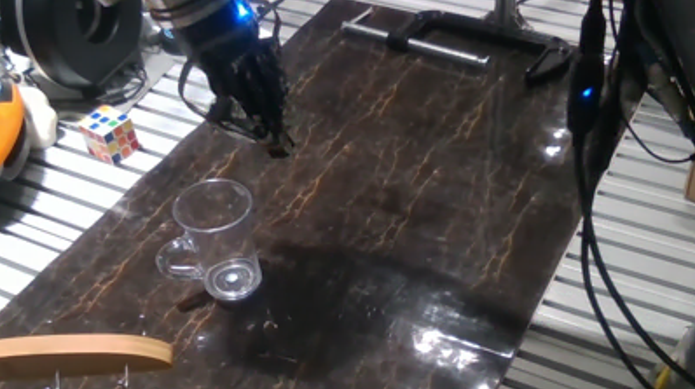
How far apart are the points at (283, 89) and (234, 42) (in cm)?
10.6
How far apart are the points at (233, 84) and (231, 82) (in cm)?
0.3
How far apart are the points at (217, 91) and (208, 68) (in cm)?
2.3
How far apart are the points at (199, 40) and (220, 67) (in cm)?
2.9
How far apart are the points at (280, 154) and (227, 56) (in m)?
0.128
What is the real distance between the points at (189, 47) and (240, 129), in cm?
8.6
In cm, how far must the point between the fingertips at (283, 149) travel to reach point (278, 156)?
1.8
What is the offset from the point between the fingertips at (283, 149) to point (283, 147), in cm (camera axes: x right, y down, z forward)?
0.2, 0.2, -1.8
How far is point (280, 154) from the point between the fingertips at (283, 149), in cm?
1.9
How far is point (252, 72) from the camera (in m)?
0.759
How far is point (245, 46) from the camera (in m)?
0.726
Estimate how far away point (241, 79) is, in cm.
75.5
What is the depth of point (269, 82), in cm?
78.9
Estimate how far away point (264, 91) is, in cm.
79.4
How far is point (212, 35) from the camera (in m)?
0.707
